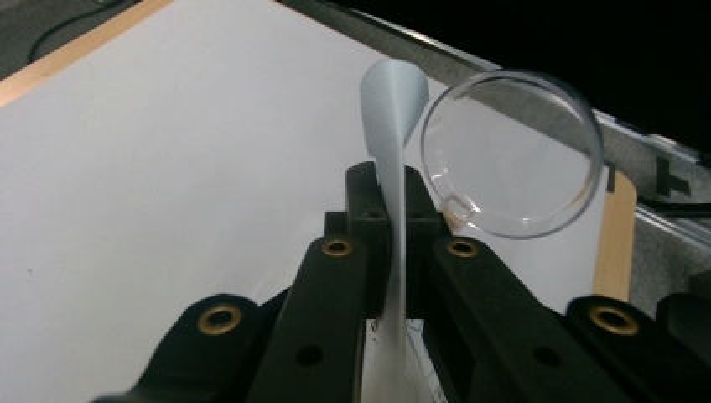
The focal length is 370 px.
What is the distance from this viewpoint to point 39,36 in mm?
1201

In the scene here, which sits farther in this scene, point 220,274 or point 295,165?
point 295,165

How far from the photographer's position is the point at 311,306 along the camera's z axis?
6.1cm

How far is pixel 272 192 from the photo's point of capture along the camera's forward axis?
303mm

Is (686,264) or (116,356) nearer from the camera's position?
(116,356)

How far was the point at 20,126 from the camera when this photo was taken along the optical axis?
294mm

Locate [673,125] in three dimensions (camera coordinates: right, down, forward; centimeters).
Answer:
(104.3, -25.2, 118.6)

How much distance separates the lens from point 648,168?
1320 millimetres

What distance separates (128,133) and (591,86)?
130.6cm

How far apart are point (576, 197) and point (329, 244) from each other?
0.13 meters

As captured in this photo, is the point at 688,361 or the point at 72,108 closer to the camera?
the point at 688,361

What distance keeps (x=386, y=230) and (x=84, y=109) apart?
13.40 inches

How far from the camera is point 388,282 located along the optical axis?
0.09m

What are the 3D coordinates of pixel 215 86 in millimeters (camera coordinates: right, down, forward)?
(-135, -111, 349)

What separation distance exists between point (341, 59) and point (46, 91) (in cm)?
27.4

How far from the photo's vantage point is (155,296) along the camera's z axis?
0.810ft

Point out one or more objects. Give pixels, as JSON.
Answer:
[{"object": "clear lid", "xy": [510, 155]}]

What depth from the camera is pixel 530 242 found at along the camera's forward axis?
322mm
